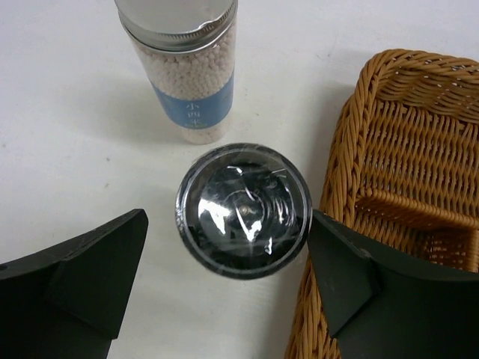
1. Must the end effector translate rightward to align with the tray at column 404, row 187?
yes
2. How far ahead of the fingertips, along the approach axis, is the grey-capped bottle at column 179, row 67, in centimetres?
5.9 centimetres
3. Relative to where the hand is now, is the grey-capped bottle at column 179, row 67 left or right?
left
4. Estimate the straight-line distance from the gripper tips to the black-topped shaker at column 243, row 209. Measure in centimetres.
2.0 centimetres
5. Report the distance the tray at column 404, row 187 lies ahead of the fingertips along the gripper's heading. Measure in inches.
3.3 inches
